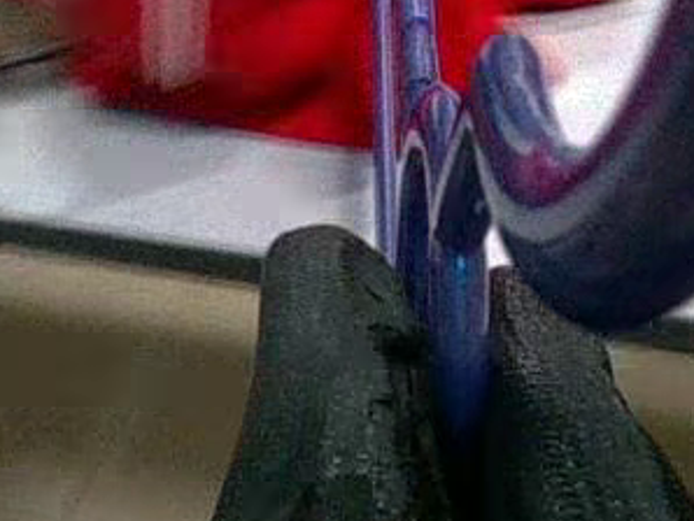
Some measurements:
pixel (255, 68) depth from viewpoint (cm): 28
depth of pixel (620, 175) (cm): 5
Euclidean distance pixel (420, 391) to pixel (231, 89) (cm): 23
